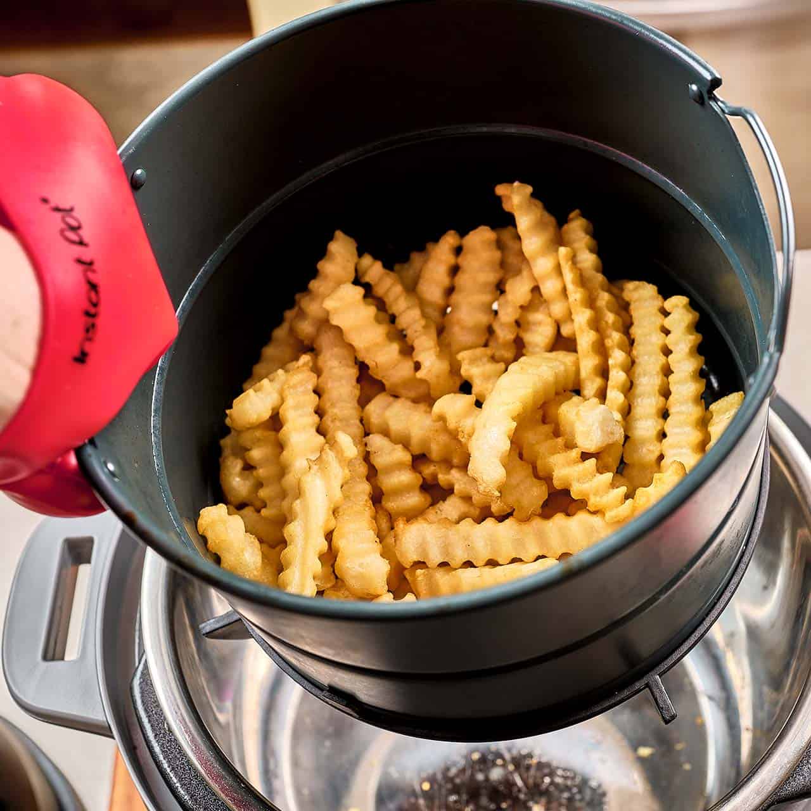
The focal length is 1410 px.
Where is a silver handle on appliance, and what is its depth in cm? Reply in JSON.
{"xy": [784, 217], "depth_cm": 36.5}
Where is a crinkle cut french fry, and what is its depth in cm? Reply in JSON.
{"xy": [357, 486], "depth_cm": 43.9}
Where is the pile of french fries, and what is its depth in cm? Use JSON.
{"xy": [457, 414], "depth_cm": 43.3}
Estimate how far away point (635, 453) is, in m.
0.431
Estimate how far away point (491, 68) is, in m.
0.471
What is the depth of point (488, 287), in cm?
47.7
